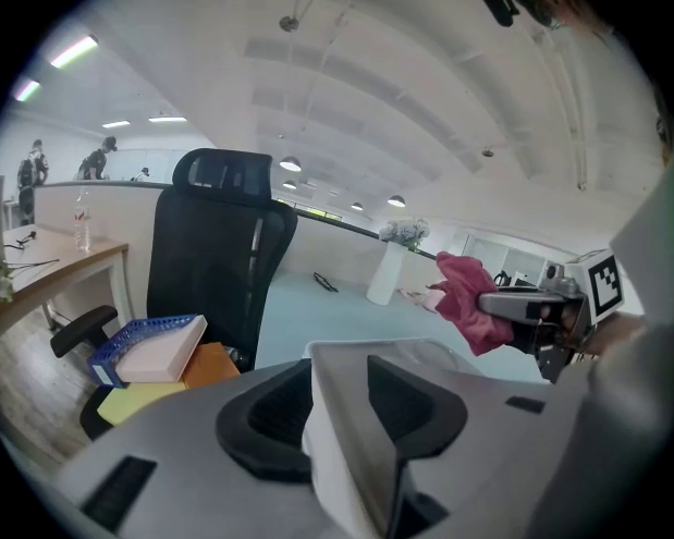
**Give me the direct distance from point (325, 332) to point (441, 209). Report lengths in cm. Answer in JSON.**
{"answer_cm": 486.7}

**Would you say point (325, 332) sits under 20 centimeters away from the camera? Answer in JSON.**
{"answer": false}

**In this picture, how far from the camera is point (391, 390)? Report lengths in cm. Answer in JSON.**
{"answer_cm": 6.9}

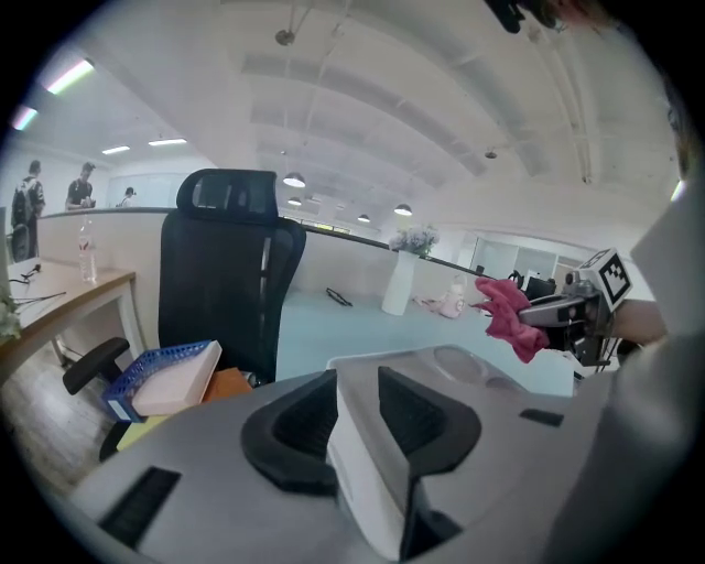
**Give me the direct distance from point (415, 248) to point (375, 151). Report lengths in cm. Answer in JSON.**
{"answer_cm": 401.2}

**Would you say point (266, 333) sits under 36 centimeters away from the camera? Answer in JSON.**
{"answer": false}

**In this picture, how far from the camera is point (438, 210)? Report lengths in cm. Answer in JSON.**
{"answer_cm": 428.5}

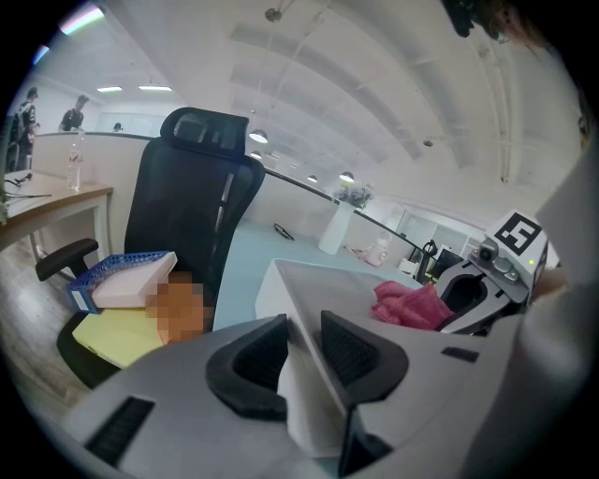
**Give me the direct distance from point (289, 281) to point (353, 117). Report lengths in cm. Answer in JSON.**
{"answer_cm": 420.5}

**Would you say point (243, 206) sits under 60 centimeters away from the camera? Answer in JSON.**
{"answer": true}

**In this picture, how far from the camera is point (289, 281)? Report lengths in cm. Answer in JSON.**
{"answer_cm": 13.9}

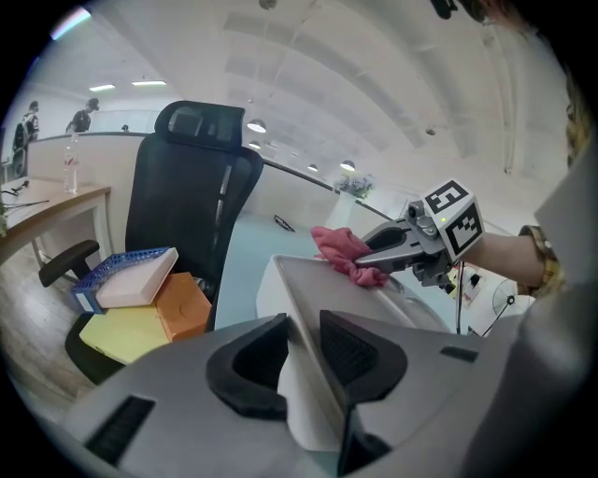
**Give me the direct distance from point (268, 260) to point (256, 288). Report lengths in cm. Answer in JSON.**
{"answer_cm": 10.2}

**Would you say point (421, 158) sits under 200 centimeters away from the camera? Answer in JSON.**
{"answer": false}

**In this picture, how far from the camera is point (306, 136)? Report lengths in cm. Answer in JSON.**
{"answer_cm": 414.7}

